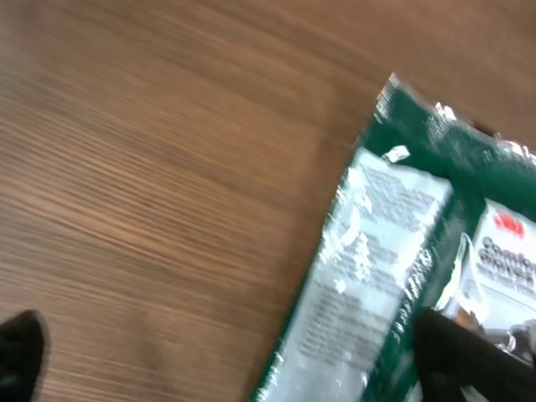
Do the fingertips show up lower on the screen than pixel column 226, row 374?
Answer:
No
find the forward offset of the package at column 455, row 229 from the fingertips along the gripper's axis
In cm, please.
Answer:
Approx. 10.3 cm
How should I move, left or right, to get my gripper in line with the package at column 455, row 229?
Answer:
Right
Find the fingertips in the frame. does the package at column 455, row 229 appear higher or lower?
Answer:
Higher
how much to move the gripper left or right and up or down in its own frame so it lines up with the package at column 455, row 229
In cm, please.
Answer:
12.6 cm right, 3.0 cm down
